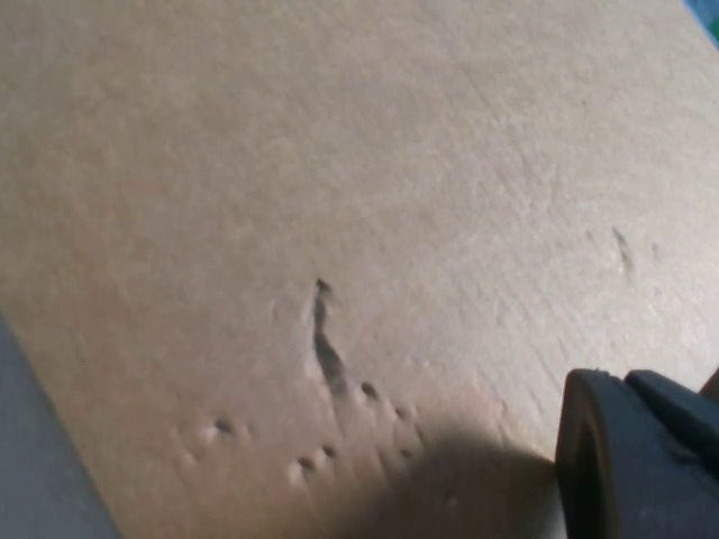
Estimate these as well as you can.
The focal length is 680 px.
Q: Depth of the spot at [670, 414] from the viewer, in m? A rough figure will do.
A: 0.10
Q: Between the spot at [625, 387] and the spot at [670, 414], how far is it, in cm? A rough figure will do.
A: 1
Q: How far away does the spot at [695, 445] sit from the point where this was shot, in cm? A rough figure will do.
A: 9
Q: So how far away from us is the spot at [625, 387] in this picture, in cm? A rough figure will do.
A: 11
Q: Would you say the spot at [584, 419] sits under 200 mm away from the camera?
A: Yes.
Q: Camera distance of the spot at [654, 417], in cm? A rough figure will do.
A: 10
